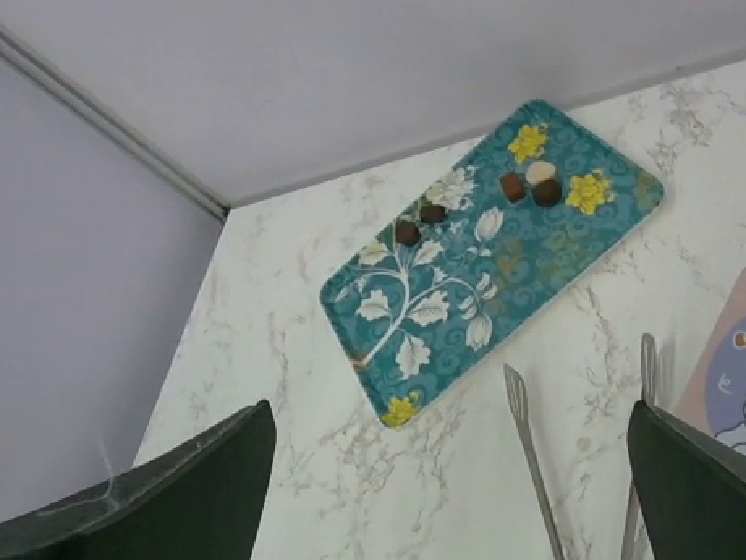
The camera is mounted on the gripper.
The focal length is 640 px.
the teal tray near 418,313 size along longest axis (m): 0.38
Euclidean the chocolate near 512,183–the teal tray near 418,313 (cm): 18
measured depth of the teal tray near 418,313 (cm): 73
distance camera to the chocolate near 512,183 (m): 0.73
